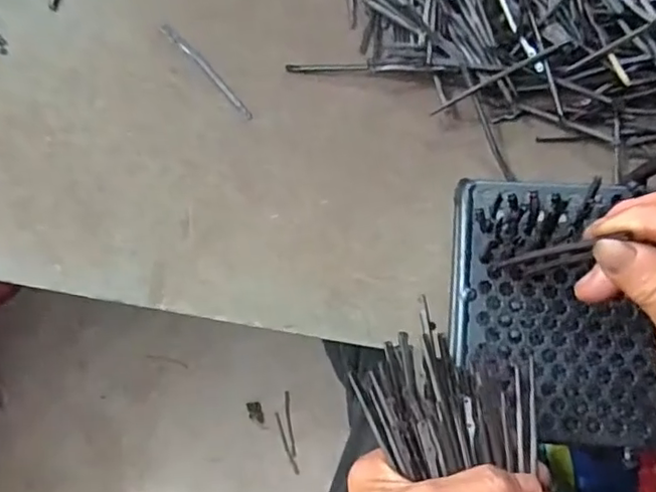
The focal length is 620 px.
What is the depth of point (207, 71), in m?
0.46
